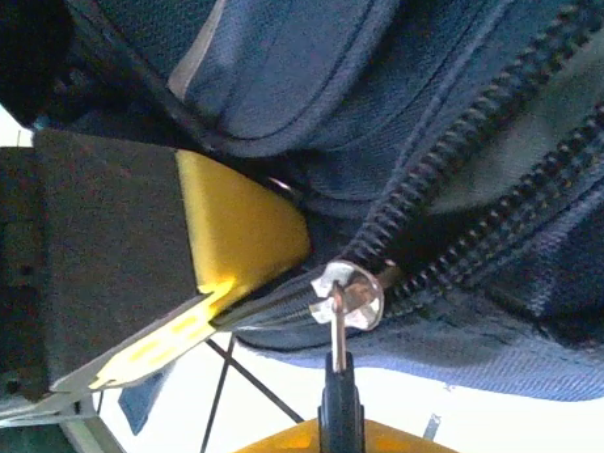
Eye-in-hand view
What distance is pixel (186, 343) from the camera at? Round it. Roughly 0.14 m.
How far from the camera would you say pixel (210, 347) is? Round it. Roughly 0.24 m.
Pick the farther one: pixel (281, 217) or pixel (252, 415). Pixel (252, 415).
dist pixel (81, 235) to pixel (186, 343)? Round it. Roughly 0.04 m.
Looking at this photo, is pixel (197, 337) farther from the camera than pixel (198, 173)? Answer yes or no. Yes.
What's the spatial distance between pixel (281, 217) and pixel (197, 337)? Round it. Roughly 0.04 m.
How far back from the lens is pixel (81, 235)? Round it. Roughly 0.11 m.
